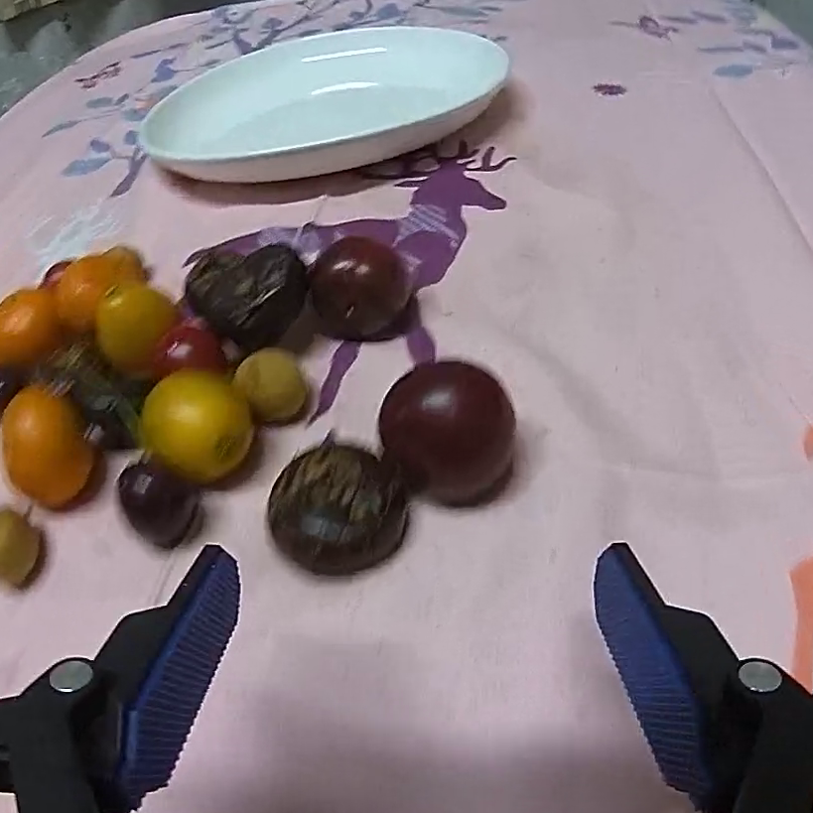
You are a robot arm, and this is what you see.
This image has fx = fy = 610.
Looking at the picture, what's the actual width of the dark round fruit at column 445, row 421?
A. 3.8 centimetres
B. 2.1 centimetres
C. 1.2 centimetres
A
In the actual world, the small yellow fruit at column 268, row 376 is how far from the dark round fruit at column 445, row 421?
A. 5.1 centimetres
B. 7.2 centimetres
B
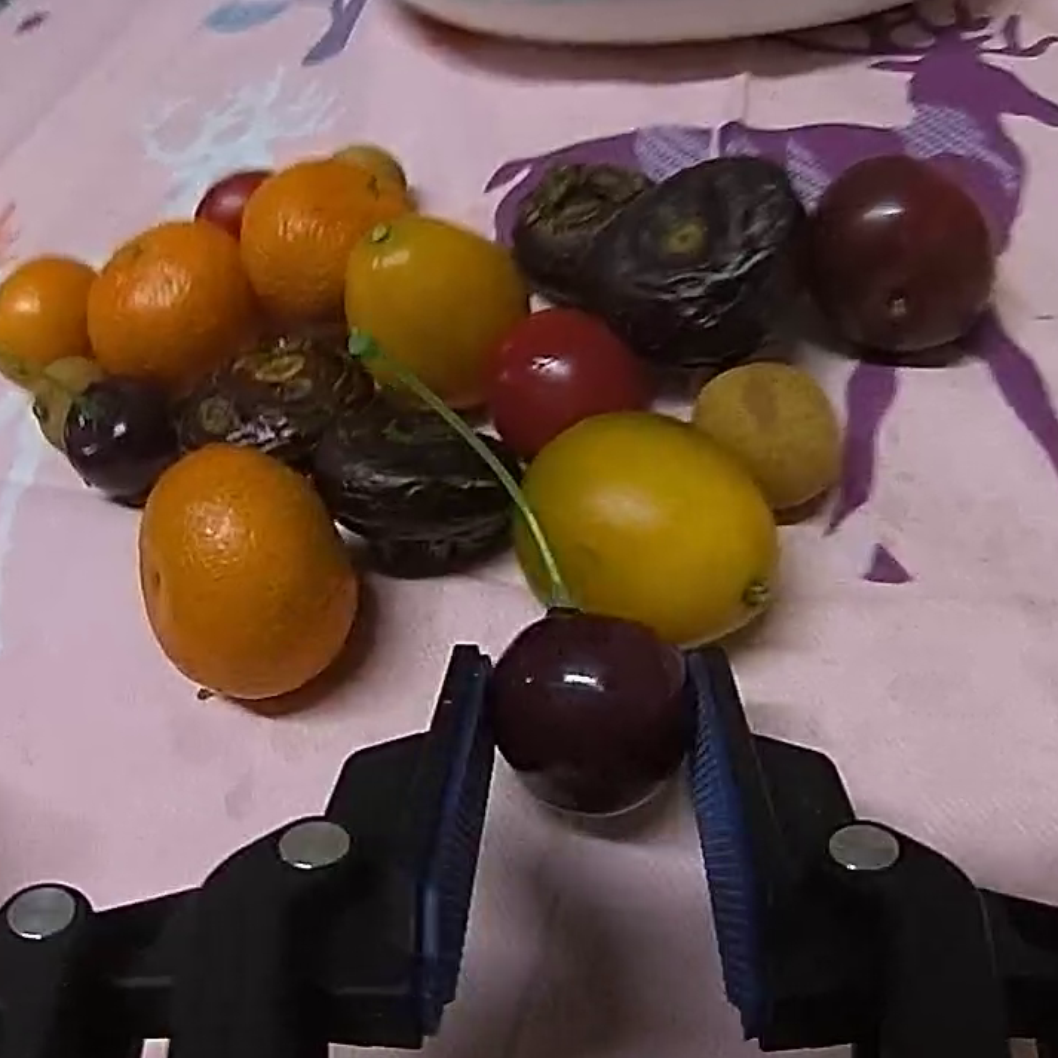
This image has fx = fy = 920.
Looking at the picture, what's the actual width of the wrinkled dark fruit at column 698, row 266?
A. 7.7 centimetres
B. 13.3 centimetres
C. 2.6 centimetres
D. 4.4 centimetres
D
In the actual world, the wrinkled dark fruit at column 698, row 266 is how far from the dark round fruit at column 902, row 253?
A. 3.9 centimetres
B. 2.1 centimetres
A
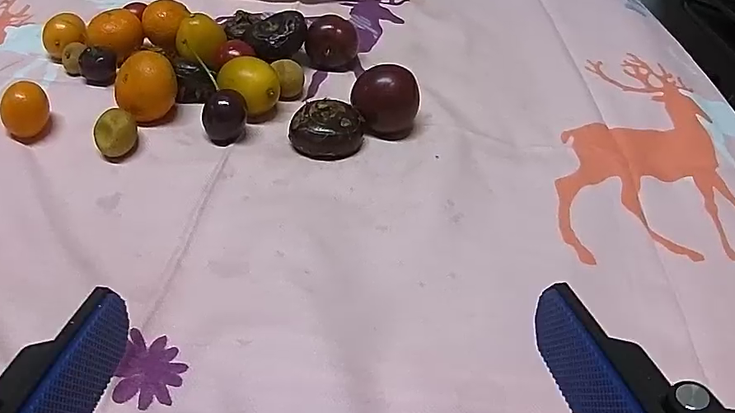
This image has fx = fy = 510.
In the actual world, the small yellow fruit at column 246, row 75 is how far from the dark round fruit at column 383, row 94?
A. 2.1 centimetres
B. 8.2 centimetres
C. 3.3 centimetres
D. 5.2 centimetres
B
